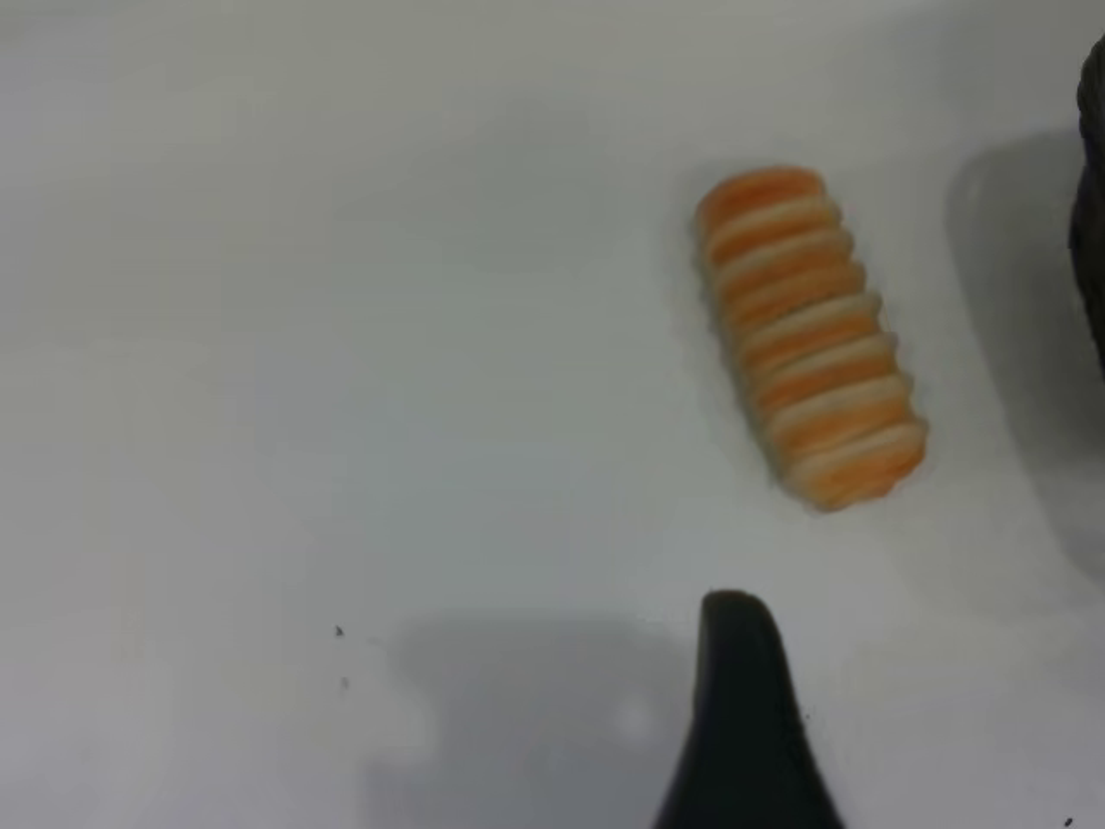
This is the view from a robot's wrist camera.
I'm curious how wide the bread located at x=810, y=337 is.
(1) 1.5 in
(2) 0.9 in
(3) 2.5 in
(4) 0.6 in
3

